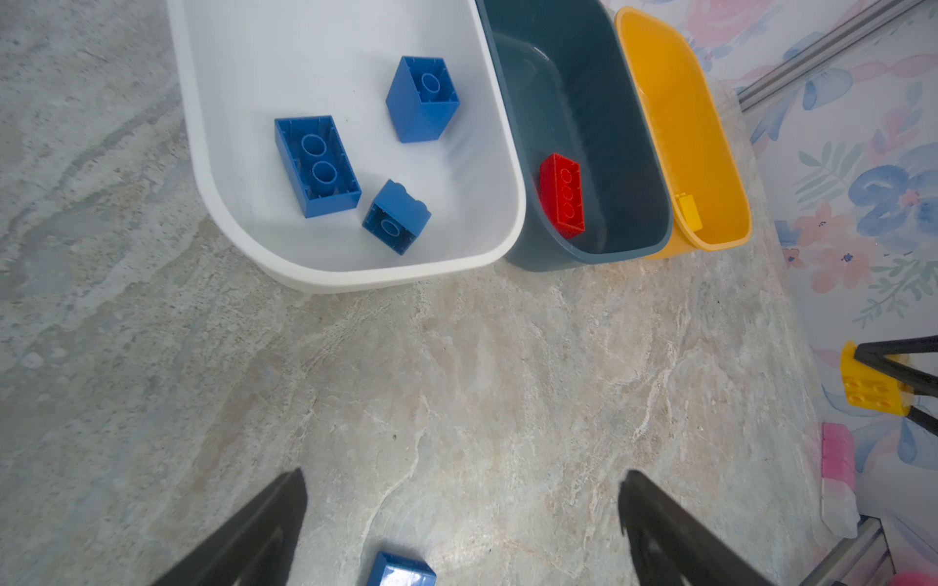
1. Which would a vertical shutter slit moving right-to-left across the frame expose first, the red lego at x=562, y=184 or the blue lego at x=324, y=181?
1) the blue lego
2) the red lego
2)
2. Would you agree or disagree that, from the camera's view, the red lego at x=562, y=184 is not on the gripper's left?
1) agree
2) disagree
1)
3. In a nearest-first ordering of the red lego at x=562, y=184 and the blue brick at x=398, y=214 by distance from the camera, would placing the blue brick at x=398, y=214 second be correct or wrong?
1) correct
2) wrong
2)
